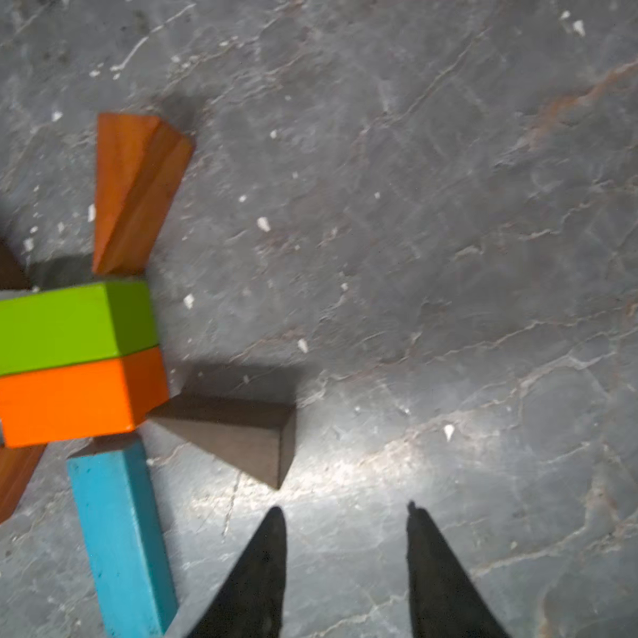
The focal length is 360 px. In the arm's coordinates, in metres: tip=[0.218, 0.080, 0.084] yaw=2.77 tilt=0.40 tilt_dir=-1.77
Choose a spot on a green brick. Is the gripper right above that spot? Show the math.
Green brick: at (81, 324)
Going straight down, the gripper lands at: (366, 421)
Offset right in the picture ≈ -0.116 m
Offset up in the picture ≈ 0.045 m
Picture right, in the arm's axes = (cos(yaw), sin(yaw)) = (cos(2.77), sin(2.77)) = (-0.932, 0.363)
Picture up, in the arm's axes = (-sin(yaw), cos(yaw)) = (-0.363, -0.932)
Move = offset right × picture right + offset up × picture up = -0.116 × (-0.932, 0.363) + 0.045 × (-0.363, -0.932) = (0.092, -0.084) m
New position = tip + move = (0.218, 0.080) + (0.092, -0.084) = (0.310, -0.004) m
Distance to move = √(0.092² + (-0.084)²) = 0.125 m
Lined up (within 0.02 m)? 0.125 ≥ 0.02, so no
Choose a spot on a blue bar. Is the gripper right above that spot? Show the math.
Blue bar: at (112, 493)
Going straight down, the gripper lands at: (366, 421)
Offset right in the picture ≈ -0.119 m
Offset up in the picture ≈ -0.030 m
Picture right, in the arm's axes = (cos(yaw), sin(yaw)) = (cos(2.77), sin(2.77)) = (-0.932, 0.363)
Picture up, in the arm's axes = (-sin(yaw), cos(yaw)) = (-0.363, -0.932)
Move = offset right × picture right + offset up × picture up = -0.119 × (-0.932, 0.363) + (-0.030) × (-0.363, -0.932) = (0.122, -0.015) m
New position = tip + move = (0.218, 0.080) + (0.122, -0.015) = (0.340, 0.065) m
Distance to move = √(0.122² + (-0.015)²) = 0.123 m
Lined up (within 0.02 m)? 0.123 ≥ 0.02, so no
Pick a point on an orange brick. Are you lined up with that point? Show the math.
Orange brick: at (88, 400)
Going straight down, the gripper lands at: (366, 421)
Offset right in the picture ≈ -0.115 m
Offset up in the picture ≈ 0.015 m
Picture right, in the arm's axes = (cos(yaw), sin(yaw)) = (cos(2.77), sin(2.77)) = (-0.932, 0.363)
Picture up, in the arm's axes = (-sin(yaw), cos(yaw)) = (-0.363, -0.932)
Move = offset right × picture right + offset up × picture up = -0.115 × (-0.932, 0.363) + 0.015 × (-0.363, -0.932) = (0.102, -0.056) m
New position = tip + move = (0.218, 0.080) + (0.102, -0.056) = (0.320, 0.024) m
Distance to move = √(0.102² + (-0.056)²) = 0.116 m
Lined up (within 0.02 m)? 0.116 ≥ 0.02, so no
